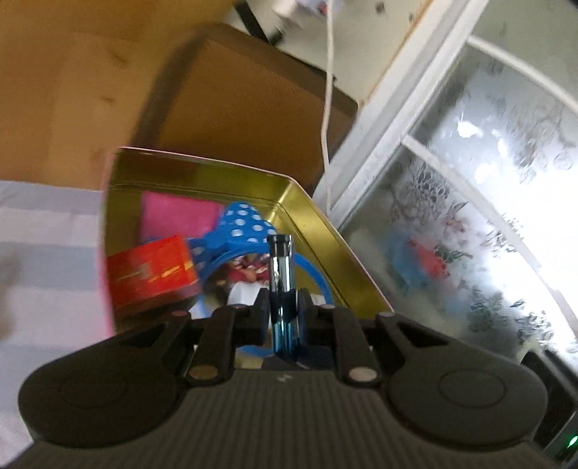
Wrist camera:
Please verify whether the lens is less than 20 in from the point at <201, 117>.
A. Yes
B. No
A
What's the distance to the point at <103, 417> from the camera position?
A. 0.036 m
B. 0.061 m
A
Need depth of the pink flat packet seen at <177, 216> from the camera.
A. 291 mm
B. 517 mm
A
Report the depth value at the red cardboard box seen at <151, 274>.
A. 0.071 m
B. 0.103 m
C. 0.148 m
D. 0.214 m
D
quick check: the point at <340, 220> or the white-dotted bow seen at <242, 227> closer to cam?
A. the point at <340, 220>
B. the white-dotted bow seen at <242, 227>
B
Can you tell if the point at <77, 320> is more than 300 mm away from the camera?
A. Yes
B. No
B
